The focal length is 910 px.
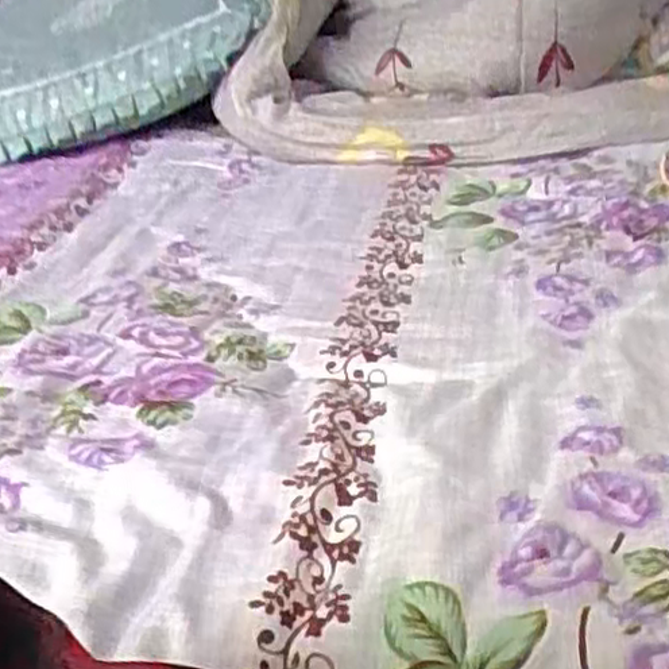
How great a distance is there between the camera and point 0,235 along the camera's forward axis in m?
0.872

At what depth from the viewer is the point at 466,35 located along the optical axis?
1037 mm

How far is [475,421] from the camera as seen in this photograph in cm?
53.0

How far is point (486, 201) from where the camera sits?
2.933 feet

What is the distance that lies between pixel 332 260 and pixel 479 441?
31.5 cm

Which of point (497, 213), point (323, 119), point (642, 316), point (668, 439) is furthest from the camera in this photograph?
point (323, 119)

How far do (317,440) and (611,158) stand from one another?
1.904ft

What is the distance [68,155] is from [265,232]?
29.6 centimetres

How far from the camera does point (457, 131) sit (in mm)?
974

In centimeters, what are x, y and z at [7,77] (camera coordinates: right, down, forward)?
(-35.2, -27.6, 102.8)

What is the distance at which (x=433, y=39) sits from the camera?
1.066m

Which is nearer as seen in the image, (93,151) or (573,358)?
(573,358)

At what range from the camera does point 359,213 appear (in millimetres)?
907

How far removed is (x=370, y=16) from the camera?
1145mm

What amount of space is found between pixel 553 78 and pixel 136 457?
75.5 cm

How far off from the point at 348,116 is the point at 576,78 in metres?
0.287

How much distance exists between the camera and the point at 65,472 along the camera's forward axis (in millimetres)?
519

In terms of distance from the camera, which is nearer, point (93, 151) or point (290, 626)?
point (290, 626)

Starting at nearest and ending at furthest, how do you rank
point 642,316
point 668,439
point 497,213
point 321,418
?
point 668,439
point 321,418
point 642,316
point 497,213

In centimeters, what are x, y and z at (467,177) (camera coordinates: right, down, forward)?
(14.0, -16.4, 96.5)

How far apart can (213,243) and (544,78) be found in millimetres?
483

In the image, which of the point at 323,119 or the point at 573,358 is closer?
the point at 573,358

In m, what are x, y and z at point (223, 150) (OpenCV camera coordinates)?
(-0.123, -0.204, 1.044)
